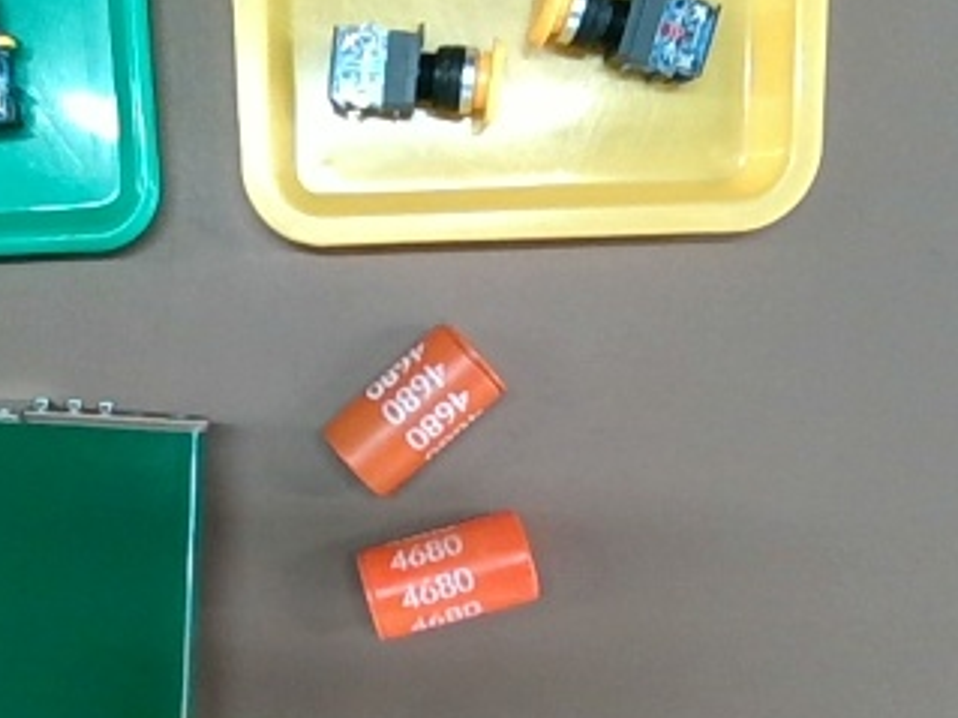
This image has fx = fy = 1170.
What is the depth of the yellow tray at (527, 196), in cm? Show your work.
Physical span ≈ 26.6 cm
Edge pixels: (235, 10), (827, 10)
Apparent span = 827 − 235 = 592 px
Distance from the camera = focal length × physical span ÷ apparent span = 1170 × 26.6 ÷ 592 = 52.6 cm
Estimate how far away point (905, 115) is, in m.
0.546
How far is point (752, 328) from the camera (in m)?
0.567
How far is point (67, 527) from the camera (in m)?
0.523
